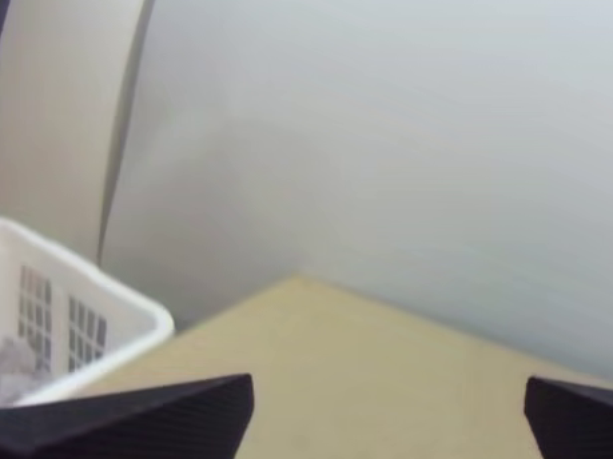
- depth of point (526, 350)
Use cm.
- 52.8 centimeters.
- farther from camera: point (534, 4) or point (285, 88)?
- Point (285, 88).
- Estimate how far point (103, 239) lies from point (566, 318) in the physical scene. Use cm.
- 75.4 centimeters.
